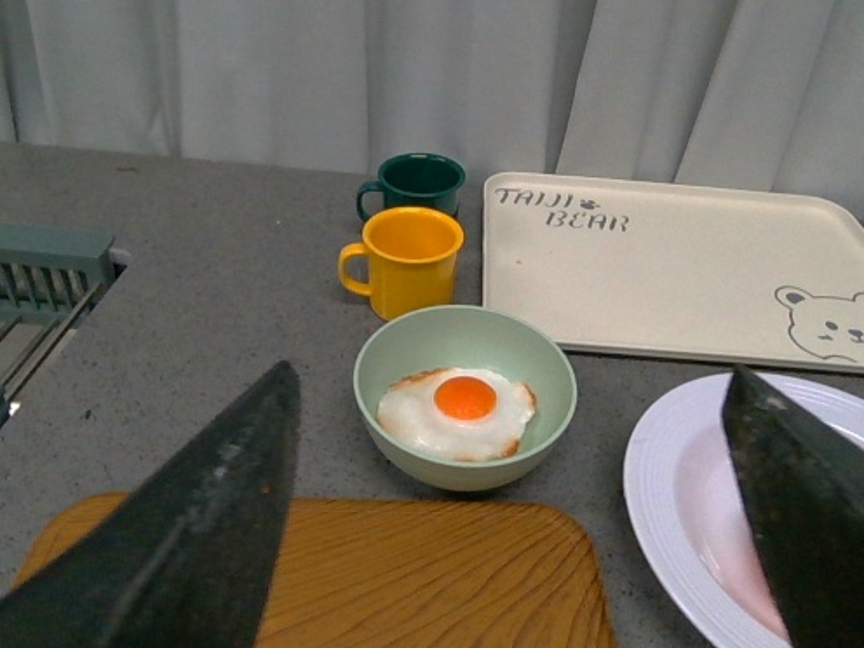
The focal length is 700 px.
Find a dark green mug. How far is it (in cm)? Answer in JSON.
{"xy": [427, 180], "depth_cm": 63.9}
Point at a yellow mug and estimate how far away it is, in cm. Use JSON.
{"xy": [411, 244], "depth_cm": 56.0}
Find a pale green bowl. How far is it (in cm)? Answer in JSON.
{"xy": [453, 335], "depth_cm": 47.7}
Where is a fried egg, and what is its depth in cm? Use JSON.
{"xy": [450, 413], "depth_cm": 43.4}
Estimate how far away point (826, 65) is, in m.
0.657
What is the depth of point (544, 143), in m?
0.723
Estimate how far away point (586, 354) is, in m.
0.534
